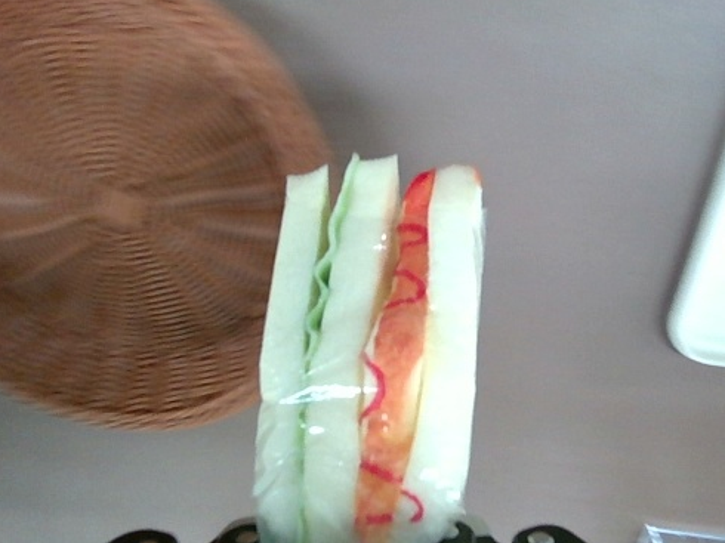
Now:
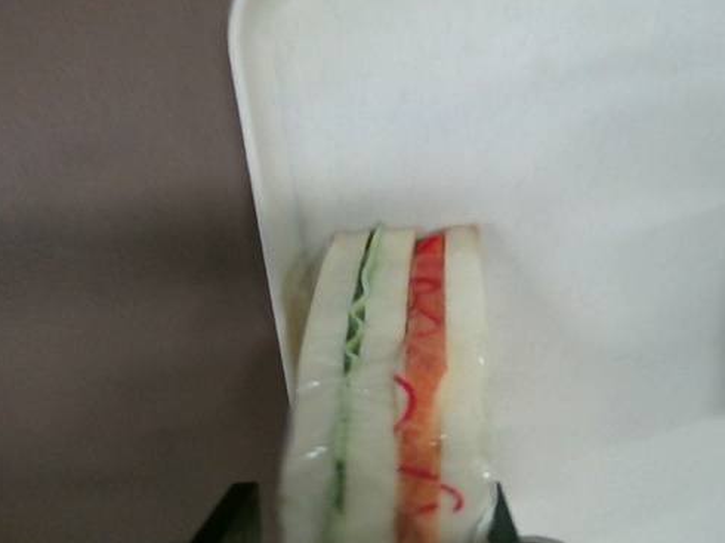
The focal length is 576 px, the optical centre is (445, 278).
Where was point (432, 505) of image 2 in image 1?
moved
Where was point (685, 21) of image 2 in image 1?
out of view
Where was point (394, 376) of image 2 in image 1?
moved
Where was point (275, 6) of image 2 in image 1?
out of view
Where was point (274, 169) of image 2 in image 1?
out of view
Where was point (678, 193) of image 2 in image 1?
out of view
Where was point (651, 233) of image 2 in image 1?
out of view
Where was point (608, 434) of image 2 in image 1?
out of view
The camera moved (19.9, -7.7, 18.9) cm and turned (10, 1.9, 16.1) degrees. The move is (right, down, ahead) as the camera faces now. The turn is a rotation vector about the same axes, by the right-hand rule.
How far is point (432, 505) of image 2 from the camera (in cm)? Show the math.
Match in image 1: it moved, so can't triangulate
Depth by eye ~ 12.1 cm
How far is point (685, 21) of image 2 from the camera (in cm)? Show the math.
Match in image 1: out of view, so can't triangulate
Depth by eye ~ 18.7 cm
